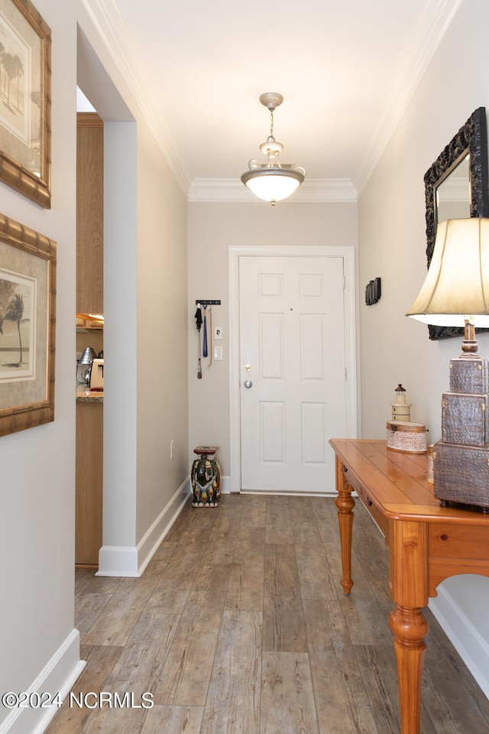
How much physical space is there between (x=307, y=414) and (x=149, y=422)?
1630mm

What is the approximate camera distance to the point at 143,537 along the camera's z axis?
2504 millimetres

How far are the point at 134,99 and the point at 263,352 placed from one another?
6.89ft

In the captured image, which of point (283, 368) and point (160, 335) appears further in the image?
point (283, 368)

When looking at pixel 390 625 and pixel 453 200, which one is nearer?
pixel 390 625

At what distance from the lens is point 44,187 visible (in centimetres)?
139

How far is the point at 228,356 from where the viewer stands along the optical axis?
3.88 meters

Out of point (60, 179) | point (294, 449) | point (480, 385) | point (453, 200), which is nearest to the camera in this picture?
point (480, 385)

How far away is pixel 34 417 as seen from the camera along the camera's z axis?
1333 mm

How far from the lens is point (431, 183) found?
204cm

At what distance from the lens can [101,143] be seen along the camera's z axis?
2.54 meters

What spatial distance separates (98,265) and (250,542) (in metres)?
1.86

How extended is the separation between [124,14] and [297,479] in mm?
3268

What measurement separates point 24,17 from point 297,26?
4.21 feet

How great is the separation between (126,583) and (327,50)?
282 cm

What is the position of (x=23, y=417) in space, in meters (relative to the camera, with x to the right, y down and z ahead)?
(-0.62, 0.14, 1.27)

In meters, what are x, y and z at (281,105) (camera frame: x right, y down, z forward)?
(0.22, -1.55, 2.70)

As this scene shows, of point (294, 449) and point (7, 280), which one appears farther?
point (294, 449)

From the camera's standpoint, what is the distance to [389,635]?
184 cm

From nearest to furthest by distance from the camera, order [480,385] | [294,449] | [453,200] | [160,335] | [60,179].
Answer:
1. [480,385]
2. [60,179]
3. [453,200]
4. [160,335]
5. [294,449]

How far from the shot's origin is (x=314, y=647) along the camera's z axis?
1758 mm

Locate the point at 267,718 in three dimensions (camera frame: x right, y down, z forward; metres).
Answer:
(0.07, 1.09, 1.41)

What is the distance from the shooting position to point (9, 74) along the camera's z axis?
121cm
